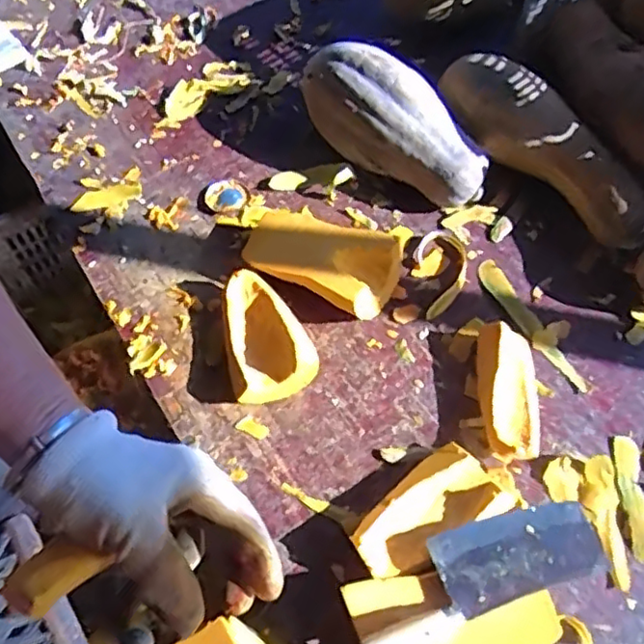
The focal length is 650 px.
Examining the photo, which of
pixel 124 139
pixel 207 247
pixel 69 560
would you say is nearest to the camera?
pixel 69 560

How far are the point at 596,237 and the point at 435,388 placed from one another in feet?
1.18

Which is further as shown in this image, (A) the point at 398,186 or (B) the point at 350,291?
(A) the point at 398,186

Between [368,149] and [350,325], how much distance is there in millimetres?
287

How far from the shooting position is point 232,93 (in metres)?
1.16

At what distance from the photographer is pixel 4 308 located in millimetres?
362

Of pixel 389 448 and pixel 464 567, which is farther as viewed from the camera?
pixel 389 448

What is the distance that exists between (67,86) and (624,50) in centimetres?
95.5

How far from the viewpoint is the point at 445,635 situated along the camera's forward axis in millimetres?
611

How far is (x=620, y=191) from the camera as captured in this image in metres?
0.91

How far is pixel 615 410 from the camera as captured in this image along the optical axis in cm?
81.9

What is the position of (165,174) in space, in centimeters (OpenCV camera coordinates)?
(-24.9, -23.4, 103.4)

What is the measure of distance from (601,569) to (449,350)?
310 millimetres

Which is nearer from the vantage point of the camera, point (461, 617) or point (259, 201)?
point (461, 617)

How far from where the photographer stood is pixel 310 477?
30.10 inches

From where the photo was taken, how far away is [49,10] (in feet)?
4.08

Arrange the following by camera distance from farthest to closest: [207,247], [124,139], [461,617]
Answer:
1. [124,139]
2. [207,247]
3. [461,617]

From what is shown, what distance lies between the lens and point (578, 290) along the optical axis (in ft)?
3.11

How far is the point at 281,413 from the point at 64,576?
1.624 ft

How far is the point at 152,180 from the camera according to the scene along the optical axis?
1023 millimetres

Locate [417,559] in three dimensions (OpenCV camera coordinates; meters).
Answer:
(0.100, 0.247, 0.674)

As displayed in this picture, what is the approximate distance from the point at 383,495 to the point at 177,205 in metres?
0.54

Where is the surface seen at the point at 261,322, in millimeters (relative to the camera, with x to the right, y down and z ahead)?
(-77, 1, 827)
